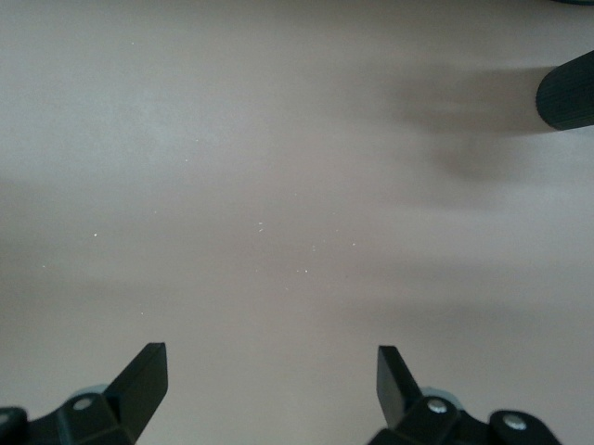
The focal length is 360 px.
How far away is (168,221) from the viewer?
569mm

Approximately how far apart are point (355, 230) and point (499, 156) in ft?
0.821

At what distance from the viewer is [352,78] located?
53.8cm

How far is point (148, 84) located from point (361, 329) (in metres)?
0.511

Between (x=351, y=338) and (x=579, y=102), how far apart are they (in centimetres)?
45.9

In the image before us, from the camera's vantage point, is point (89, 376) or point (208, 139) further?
point (89, 376)

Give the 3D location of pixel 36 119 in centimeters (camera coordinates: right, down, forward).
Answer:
(-40.6, -16.2, 55.0)

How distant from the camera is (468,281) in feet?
1.892

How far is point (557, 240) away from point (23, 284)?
867mm

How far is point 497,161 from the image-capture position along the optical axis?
0.552m

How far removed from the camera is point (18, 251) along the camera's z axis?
57.7 centimetres

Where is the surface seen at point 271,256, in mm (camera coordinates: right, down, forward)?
(-44, 52, 575)

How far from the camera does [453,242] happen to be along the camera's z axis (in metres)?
0.569

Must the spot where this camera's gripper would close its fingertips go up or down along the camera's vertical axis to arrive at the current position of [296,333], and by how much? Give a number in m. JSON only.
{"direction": "down", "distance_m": 0.120}

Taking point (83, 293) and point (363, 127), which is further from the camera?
point (83, 293)

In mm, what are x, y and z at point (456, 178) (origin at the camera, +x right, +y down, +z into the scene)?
(244, -71, 556)

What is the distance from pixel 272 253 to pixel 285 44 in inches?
12.51

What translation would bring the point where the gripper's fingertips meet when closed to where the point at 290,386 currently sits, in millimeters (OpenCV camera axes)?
(-5, 214, 439)

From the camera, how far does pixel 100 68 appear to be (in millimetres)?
539

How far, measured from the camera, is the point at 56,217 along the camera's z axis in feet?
1.868

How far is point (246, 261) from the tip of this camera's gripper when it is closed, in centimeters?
41.9

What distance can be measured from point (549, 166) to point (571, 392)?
1.255ft

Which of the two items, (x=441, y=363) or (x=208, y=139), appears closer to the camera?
(x=208, y=139)

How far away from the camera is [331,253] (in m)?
0.573

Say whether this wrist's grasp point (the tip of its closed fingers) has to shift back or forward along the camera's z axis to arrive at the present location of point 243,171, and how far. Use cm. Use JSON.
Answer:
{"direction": "forward", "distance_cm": 39.3}
